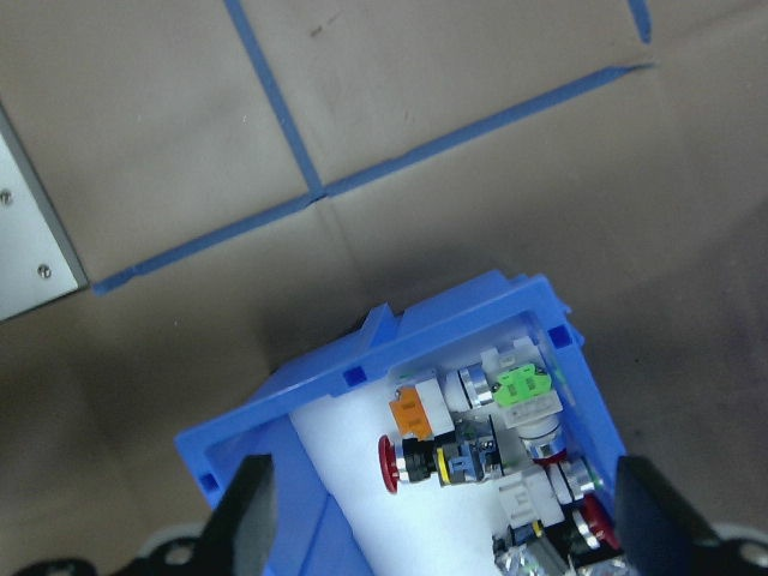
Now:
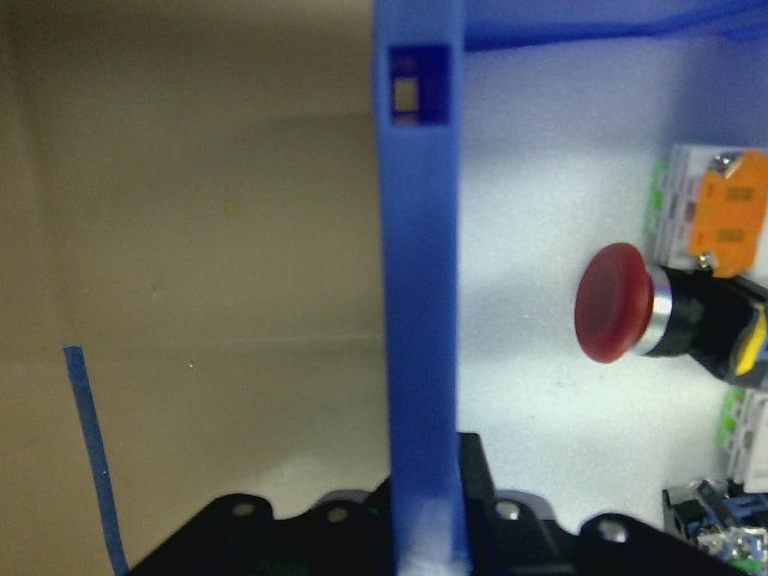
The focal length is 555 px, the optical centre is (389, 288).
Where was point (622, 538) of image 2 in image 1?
on the gripper
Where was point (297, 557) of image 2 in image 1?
on the gripper
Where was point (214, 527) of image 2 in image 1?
on the gripper
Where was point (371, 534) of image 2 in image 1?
on the gripper
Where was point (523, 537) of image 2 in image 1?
on the gripper
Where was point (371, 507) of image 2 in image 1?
on the gripper
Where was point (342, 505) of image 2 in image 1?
on the gripper
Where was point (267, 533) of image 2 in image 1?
on the gripper
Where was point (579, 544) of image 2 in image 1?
on the gripper
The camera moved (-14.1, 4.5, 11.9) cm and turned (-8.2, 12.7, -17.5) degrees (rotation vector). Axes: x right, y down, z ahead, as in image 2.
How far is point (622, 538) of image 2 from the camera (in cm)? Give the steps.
Match in image 1: it moves with the camera, so can't triangulate
Depth ≈ 10.2 cm
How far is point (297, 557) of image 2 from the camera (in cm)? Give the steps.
Match in image 1: it moves with the camera, so can't triangulate
Depth ≈ 9.9 cm
